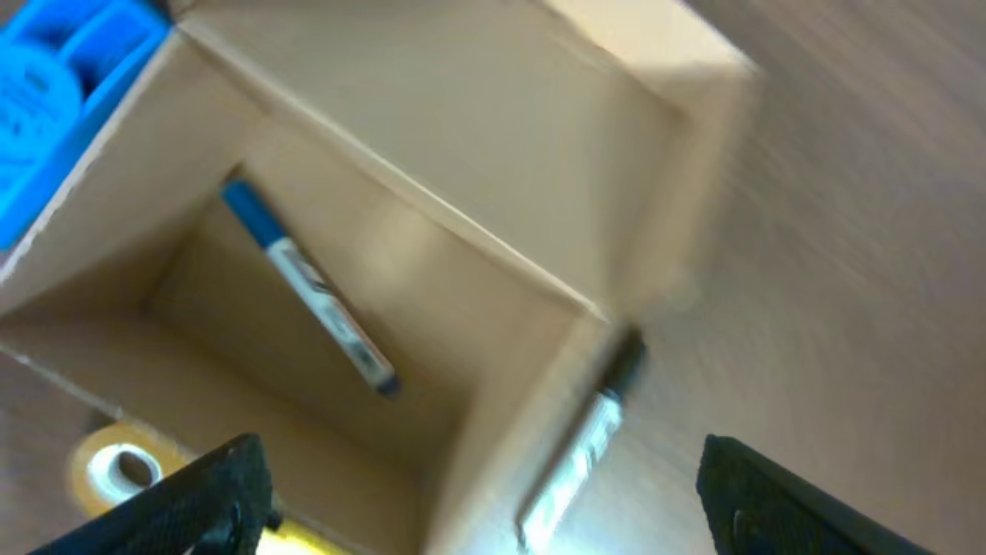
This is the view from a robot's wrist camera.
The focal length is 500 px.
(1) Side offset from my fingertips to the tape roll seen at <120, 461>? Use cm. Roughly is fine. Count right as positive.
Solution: -20
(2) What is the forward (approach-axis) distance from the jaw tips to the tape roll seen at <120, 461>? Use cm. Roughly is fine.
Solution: 13
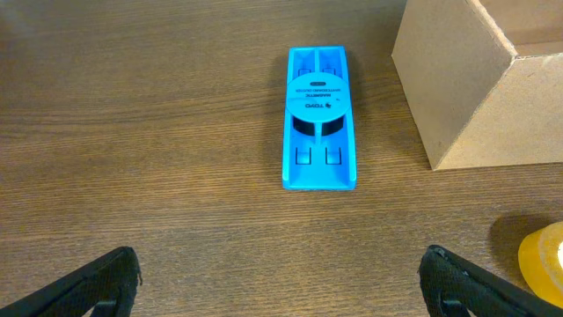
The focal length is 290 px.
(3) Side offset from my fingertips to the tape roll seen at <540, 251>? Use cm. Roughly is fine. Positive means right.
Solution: 15
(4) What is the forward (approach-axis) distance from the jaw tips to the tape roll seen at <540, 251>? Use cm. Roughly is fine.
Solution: 5
